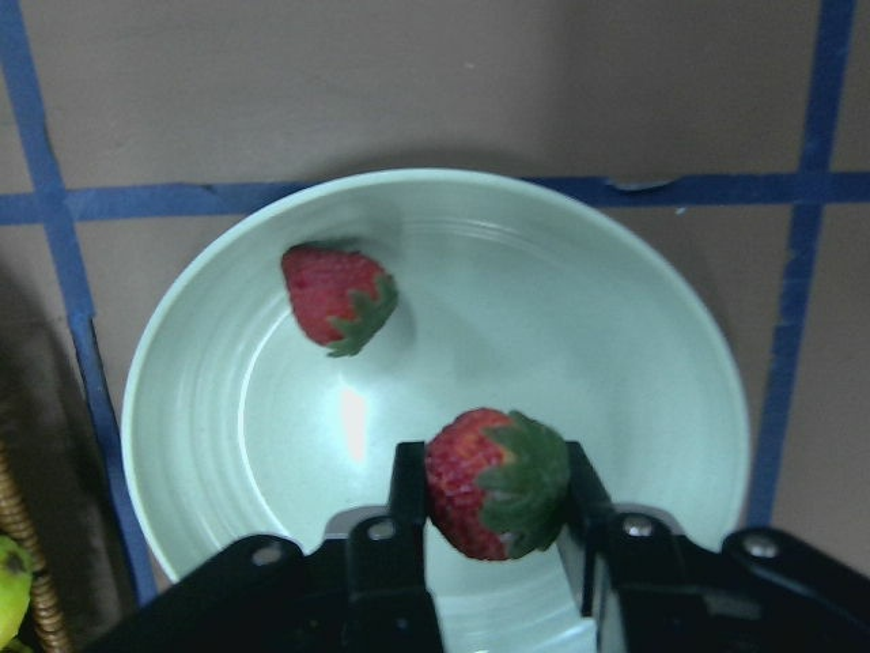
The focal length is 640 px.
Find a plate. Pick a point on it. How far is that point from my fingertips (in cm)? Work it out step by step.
Where the fingertips would meet: at (491, 478), depth ≈ 15.9 cm
Plate: at (538, 312), depth ≈ 20.3 cm
Ahead = object depth − fingertip depth = 20.3 − 15.9 = 4.4 cm
Right of the fingertips ≈ 1.8 cm
Down from the fingertips ≈ -4.3 cm
Straight-line distance = √(ahead² + right² + down²) = √(4.4² + 1.8² + (-4.3)²) = 6.4 cm
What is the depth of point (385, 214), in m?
0.19
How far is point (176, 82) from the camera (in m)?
0.19
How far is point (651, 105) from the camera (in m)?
0.19
